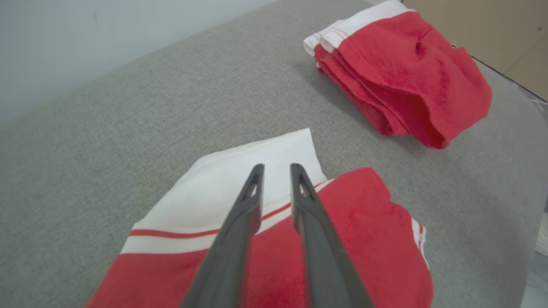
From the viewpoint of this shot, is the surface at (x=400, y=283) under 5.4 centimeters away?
no

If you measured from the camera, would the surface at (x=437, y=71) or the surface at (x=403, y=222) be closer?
surface at (x=403, y=222)

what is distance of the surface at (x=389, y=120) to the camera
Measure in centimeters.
18.7

